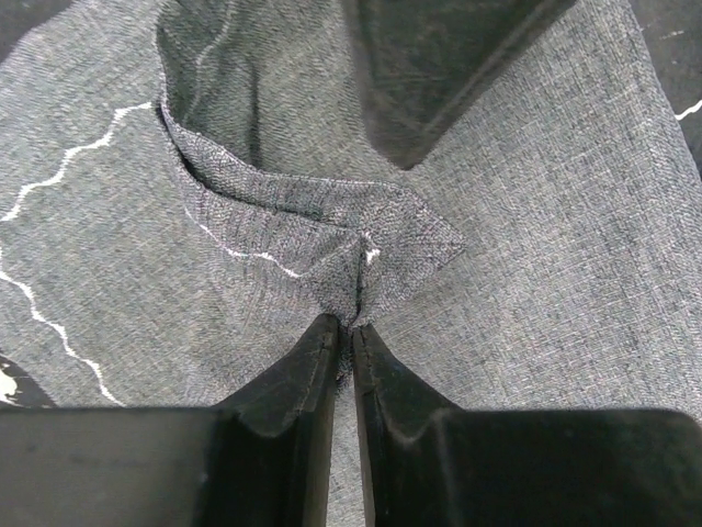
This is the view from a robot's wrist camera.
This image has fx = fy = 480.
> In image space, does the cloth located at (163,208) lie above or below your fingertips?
Above.
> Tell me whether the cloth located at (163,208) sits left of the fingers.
Yes.
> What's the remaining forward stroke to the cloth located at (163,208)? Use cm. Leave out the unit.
4.4
